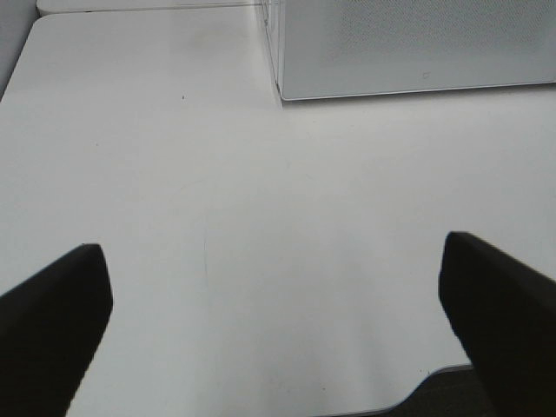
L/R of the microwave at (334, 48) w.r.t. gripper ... right
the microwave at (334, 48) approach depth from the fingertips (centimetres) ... 40
